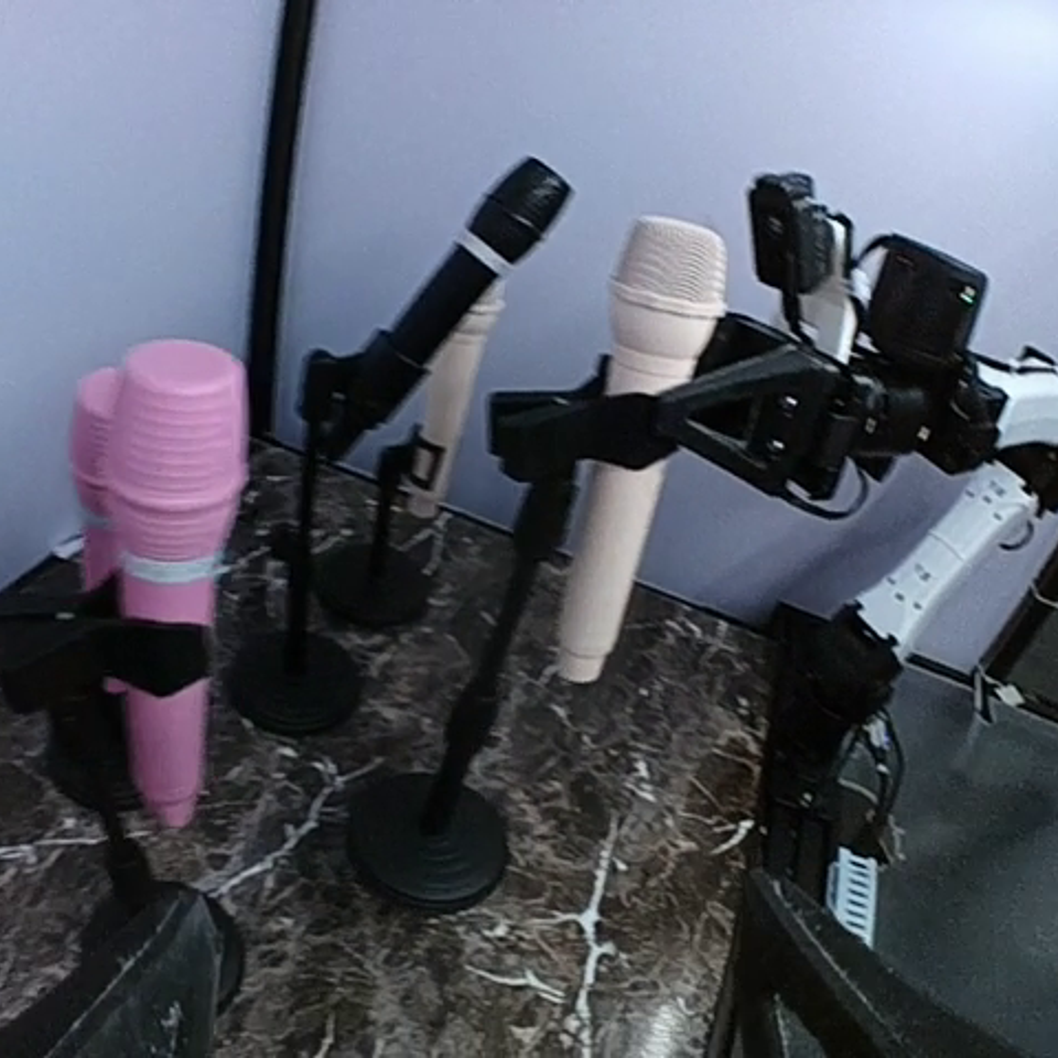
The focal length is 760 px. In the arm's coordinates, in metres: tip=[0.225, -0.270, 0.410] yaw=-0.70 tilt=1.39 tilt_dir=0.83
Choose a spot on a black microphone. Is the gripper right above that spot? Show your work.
Black microphone: at (530, 197)
Where the gripper would land: below the picture
Offset right in the picture ≈ 0.034 m
Offset up in the picture ≈ 0.409 m
Picture right, in the arm's axes = (cos(yaw), sin(yaw)) = (cos(-0.70), sin(-0.70)) = (0.765, -0.644)
Picture up, in the arm's axes = (-sin(yaw), cos(yaw)) = (0.644, 0.765)
Move = offset right × picture right + offset up × picture up = 0.034 × (0.765, -0.644) + 0.409 × (0.644, 0.765) = (0.289, 0.291) m
Target = tip + move = (0.225, -0.270) + (0.289, 0.291) = (0.514, 0.021) m
Length of the move = √(0.289² + 0.291²) = 0.410 m
Lined up (within 0.02 m)? 0.410 ≥ 0.02, so no
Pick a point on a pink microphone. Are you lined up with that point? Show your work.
Pink microphone: at (177, 457)
Where the gripper would land: below the picture
Offset right in the picture ≈ -0.081 m
Offset up in the picture ≈ 0.134 m
Picture right, in the arm's axes = (cos(yaw), sin(yaw)) = (cos(-0.70), sin(-0.70)) = (0.765, -0.644)
Picture up, in the arm's axes = (-sin(yaw), cos(yaw)) = (0.644, 0.765)
Move = offset right × picture right + offset up × picture up = -0.081 × (0.765, -0.644) + 0.134 × (0.644, 0.765) = (0.024, 0.155) m
Target = tip + move = (0.225, -0.270) + (0.024, 0.155) = (0.249, -0.115) m
Length of the move = √(0.024² + 0.155²) = 0.157 m
Lined up (within 0.02 m)? 0.157 ≥ 0.02, so no
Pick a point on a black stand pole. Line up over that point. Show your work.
Black stand pole: at (426, 838)
Where the gripper would land: below the picture
Offset right in the picture ≈ 0.031 m
Offset up in the picture ≈ 0.235 m
Picture right, in the arm's axes = (cos(yaw), sin(yaw)) = (cos(-0.70), sin(-0.70)) = (0.765, -0.644)
Picture up, in the arm's axes = (-sin(yaw), cos(yaw)) = (0.644, 0.765)
Move = offset right × picture right + offset up × picture up = 0.031 × (0.765, -0.644) + 0.235 × (0.644, 0.765) = (0.175, 0.160) m
Target = tip + move = (0.225, -0.270) + (0.175, 0.160) = (0.400, -0.110) m
Length of the move = √(0.175² + 0.160²) = 0.237 m
Lined up before moving (within 0.02 m)? 0.237 ≥ 0.02, so no
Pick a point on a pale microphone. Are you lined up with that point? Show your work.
Pale microphone: at (671, 274)
Where the gripper would land: below the picture
Offset right in the picture ≈ 0.076 m
Offset up in the picture ≈ 0.243 m
Picture right, in the arm's axes = (cos(yaw), sin(yaw)) = (cos(-0.70), sin(-0.70)) = (0.765, -0.644)
Picture up, in the arm's axes = (-sin(yaw), cos(yaw)) = (0.644, 0.765)
Move = offset right × picture right + offset up × picture up = 0.076 × (0.765, -0.644) + 0.243 × (0.644, 0.765) = (0.215, 0.137) m
Target = tip + move = (0.225, -0.270) + (0.215, 0.137) = (0.440, -0.133) m
Length of the move = √(0.215² + 0.137²) = 0.255 m
Lined up (within 0.02 m)? 0.255 ≥ 0.02, so no
